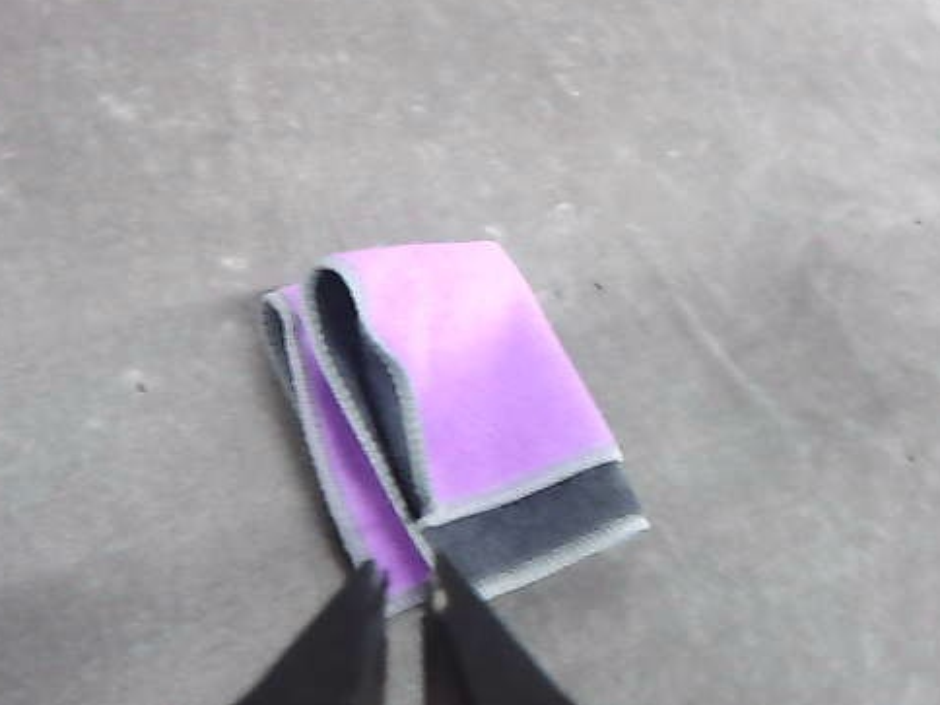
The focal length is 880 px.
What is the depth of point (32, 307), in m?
0.32
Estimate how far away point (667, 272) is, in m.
0.44
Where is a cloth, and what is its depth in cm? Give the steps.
Pixel: (461, 439)
Edges: (384, 247), (515, 586)
Size in pixels = √((515 - 384)² + (586 - 247)²) = 363 px
Physical size ≈ 13.8 cm
Depth = focal length · physical size / size in pixels = 880 · 13.8 / 363 = 33.5 cm
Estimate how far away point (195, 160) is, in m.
0.38
